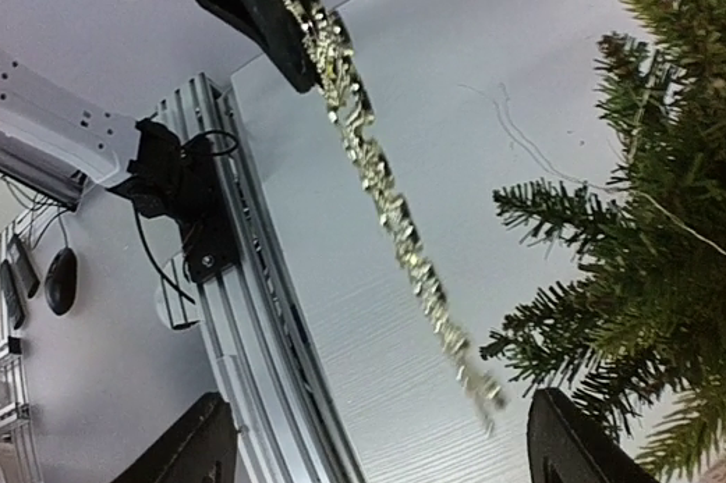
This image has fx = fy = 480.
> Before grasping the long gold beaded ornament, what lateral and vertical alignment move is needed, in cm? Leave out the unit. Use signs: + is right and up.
(-1.2, 6.8)
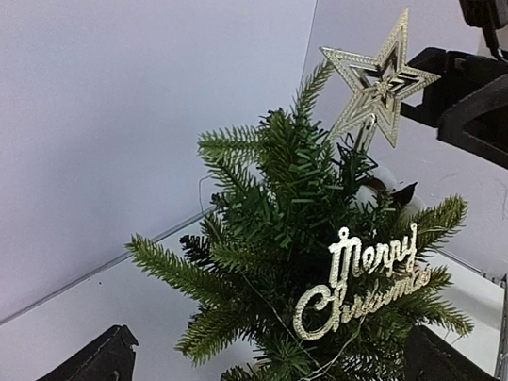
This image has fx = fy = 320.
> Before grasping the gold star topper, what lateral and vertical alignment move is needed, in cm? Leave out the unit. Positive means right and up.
(7.1, 6.5)
